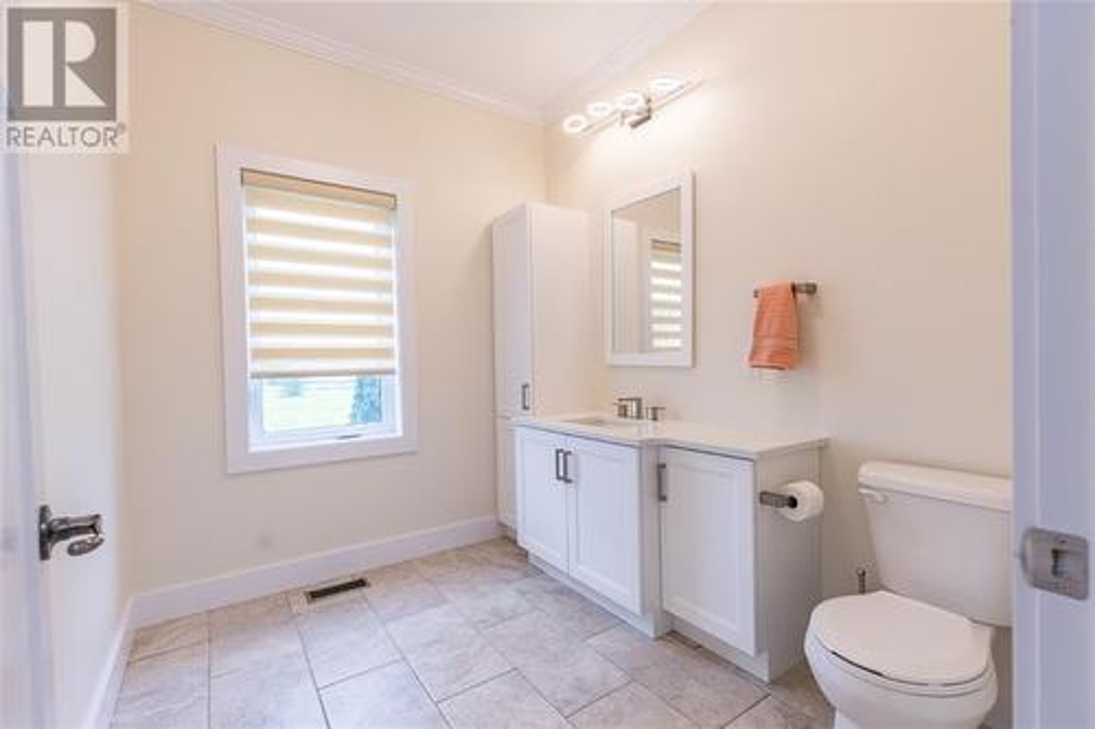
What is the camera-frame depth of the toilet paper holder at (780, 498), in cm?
176.4
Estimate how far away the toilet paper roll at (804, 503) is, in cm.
174.7
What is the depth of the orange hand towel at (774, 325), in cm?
198.8
